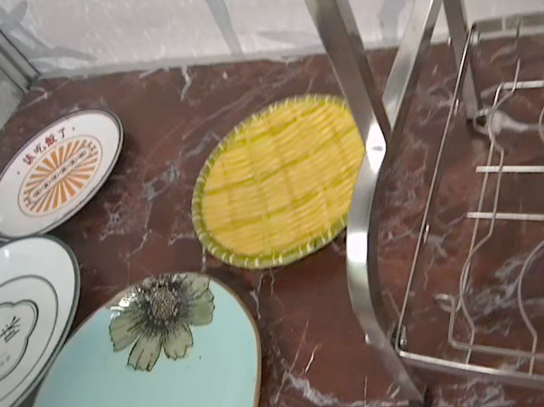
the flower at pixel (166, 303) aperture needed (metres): 0.067
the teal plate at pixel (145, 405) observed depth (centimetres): 41.1
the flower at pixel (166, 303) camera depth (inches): 17.7
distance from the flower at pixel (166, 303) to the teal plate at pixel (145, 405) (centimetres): 8.0
